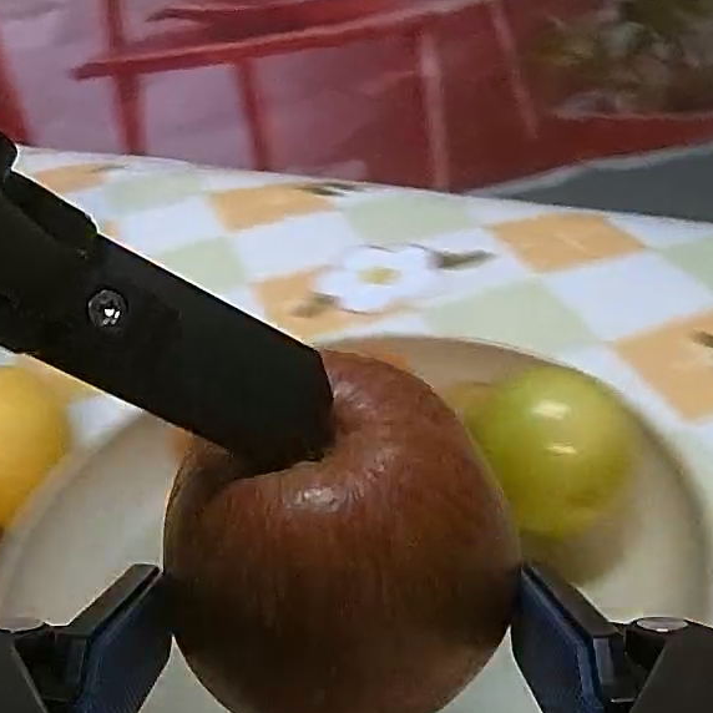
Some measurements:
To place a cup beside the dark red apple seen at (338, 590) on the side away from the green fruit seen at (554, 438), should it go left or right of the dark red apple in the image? Left.
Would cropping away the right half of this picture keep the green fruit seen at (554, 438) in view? No.
